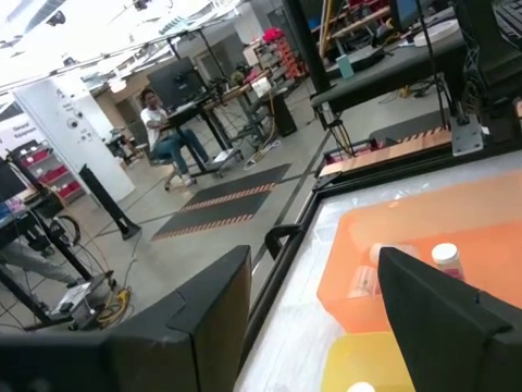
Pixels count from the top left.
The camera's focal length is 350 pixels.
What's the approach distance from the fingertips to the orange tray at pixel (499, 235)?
~0.30 metres.
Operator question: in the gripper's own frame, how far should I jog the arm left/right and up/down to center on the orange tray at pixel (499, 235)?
Right 0.26 metres, down 0.14 metres.
